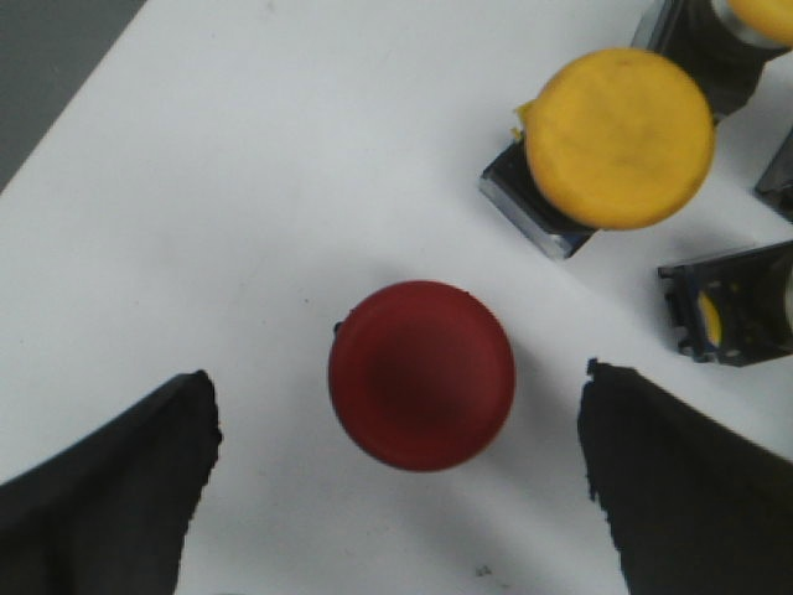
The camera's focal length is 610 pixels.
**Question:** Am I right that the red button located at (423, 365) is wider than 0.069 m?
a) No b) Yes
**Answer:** a)

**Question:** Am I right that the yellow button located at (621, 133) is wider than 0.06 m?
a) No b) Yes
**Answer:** a)

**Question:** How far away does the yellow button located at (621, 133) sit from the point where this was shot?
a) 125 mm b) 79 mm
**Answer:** a)

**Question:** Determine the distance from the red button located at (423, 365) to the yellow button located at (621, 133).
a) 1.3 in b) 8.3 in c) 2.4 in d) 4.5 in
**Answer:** c)

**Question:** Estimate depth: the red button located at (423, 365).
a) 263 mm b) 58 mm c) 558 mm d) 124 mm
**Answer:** d)

